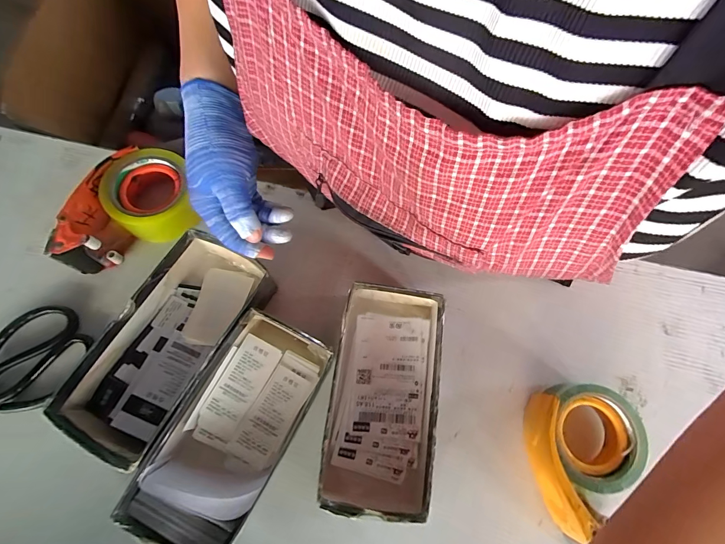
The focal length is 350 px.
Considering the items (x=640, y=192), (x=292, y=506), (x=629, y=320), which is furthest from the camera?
(x=629, y=320)

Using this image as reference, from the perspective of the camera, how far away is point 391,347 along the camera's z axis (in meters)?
0.406

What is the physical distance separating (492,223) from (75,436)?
1.301 feet

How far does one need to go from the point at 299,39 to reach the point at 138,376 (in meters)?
0.357

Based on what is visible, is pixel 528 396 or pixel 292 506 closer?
pixel 292 506

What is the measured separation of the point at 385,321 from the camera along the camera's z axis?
1.361 ft

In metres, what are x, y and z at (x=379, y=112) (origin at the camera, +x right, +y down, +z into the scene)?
(0.009, -0.081, 0.177)

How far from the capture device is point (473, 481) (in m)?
0.368

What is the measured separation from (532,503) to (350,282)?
12.07 inches

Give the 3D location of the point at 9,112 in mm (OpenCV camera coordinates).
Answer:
(-957, -434, 948)

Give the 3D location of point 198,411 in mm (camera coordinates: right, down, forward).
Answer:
(-168, 143, 359)

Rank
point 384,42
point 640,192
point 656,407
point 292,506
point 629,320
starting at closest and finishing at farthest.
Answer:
point 640,192
point 384,42
point 292,506
point 656,407
point 629,320

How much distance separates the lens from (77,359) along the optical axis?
38.9 cm

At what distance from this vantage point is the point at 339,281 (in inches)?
17.27

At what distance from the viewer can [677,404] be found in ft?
1.312

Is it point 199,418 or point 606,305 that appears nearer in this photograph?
point 199,418

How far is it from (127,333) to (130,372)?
42 millimetres

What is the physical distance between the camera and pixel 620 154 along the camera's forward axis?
0.454ft

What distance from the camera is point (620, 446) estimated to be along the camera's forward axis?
34.8 centimetres

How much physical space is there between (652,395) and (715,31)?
17.19 inches

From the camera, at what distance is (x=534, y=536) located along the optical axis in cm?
35.3

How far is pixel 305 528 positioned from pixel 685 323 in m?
0.515
